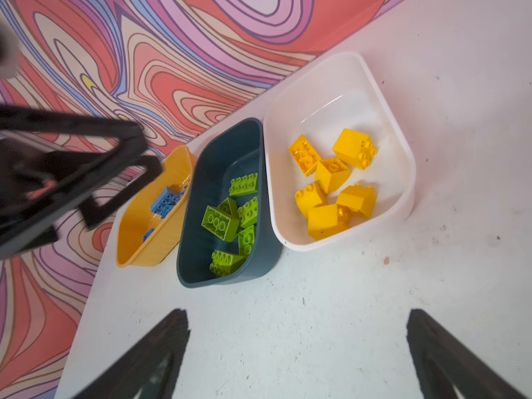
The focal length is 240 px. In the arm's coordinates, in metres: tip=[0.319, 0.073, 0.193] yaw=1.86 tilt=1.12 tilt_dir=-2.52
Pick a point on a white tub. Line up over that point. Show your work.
White tub: pixel (371, 222)
Where the gripper would land: (397, 332)
Error right in the image ≈ 0.010 m (measured in the arm's xy plane; from this camera angle, the point appears left of the landing spot)
Error up in the image ≈ 0.078 m
Image right, in the arm's axes = (cos(yaw), sin(yaw)) = (cos(1.86), sin(1.86)) = (-0.285, 0.958)
Image up, in the arm's axes = (-sin(yaw), cos(yaw)) = (-0.958, -0.285)
Move = error right × image right + error up × image up = 0.010 × (-0.285, 0.958) + 0.078 × (-0.958, -0.285) = (-0.078, -0.013) m
Target = tip + move = (0.319, 0.073) + (-0.078, -0.013) = (0.241, 0.060) m
Distance to move = √((-0.078)² + (-0.013)²) = 0.079 m
Lined up to begin with (within 0.02 m)? 0.079 ≥ 0.02, so no
